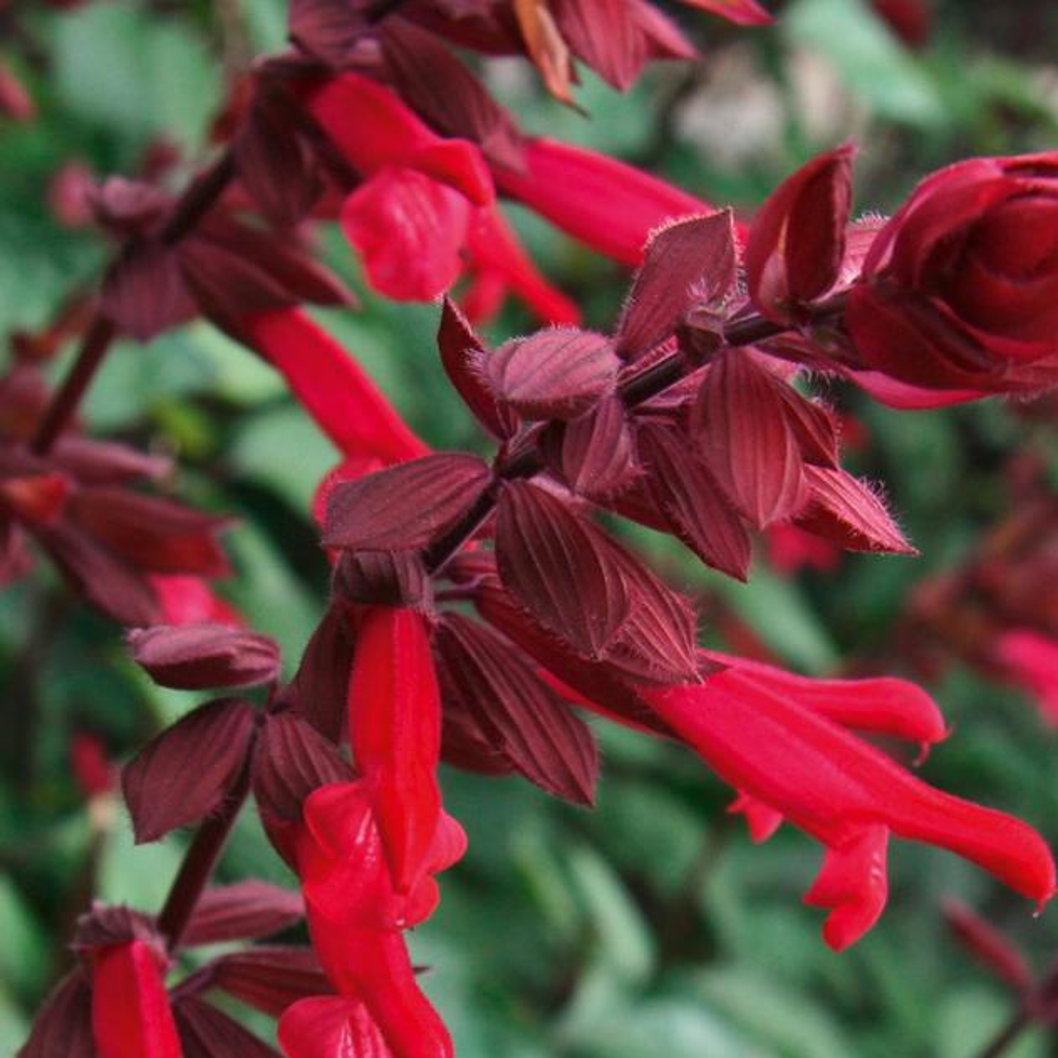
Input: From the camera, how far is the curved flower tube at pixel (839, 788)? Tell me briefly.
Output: About 0.202 meters.
